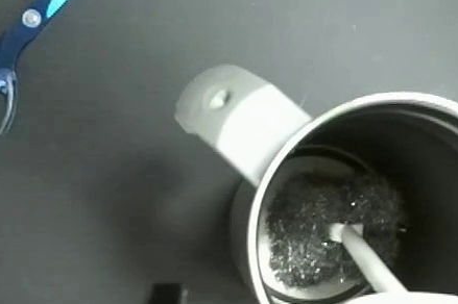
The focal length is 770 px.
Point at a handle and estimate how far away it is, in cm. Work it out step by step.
Position in the image: (234, 108)
Edge pixels: (213, 147), (266, 81)
Apparent size = √((266 - 213)² + (147 - 81)²) = 85 px
True size ≈ 2.5 cm
Distance from the camera = focal length × true size / apparent size = 770 × 2.5 / 85 = 22.6 cm
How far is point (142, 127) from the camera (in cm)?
44.1
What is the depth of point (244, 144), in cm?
22.7
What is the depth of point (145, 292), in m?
0.44
